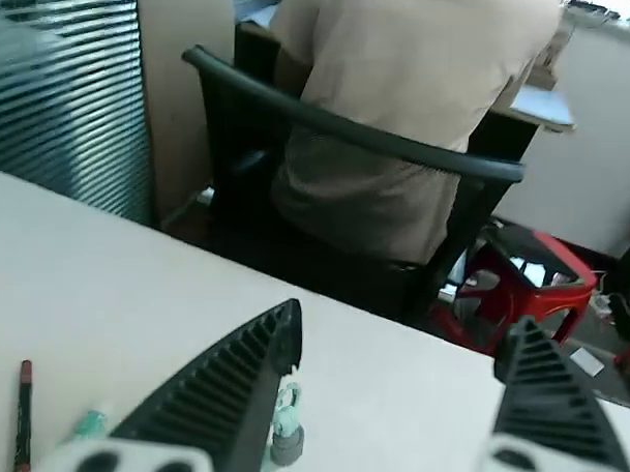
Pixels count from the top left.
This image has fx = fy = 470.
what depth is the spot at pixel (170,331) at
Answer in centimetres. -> 49.4
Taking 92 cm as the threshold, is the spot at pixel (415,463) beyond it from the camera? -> no
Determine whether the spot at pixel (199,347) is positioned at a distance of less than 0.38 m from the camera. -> no
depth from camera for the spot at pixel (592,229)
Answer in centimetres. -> 225.2
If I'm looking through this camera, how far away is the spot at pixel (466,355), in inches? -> 22.0
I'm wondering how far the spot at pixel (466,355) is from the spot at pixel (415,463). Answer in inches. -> 6.6
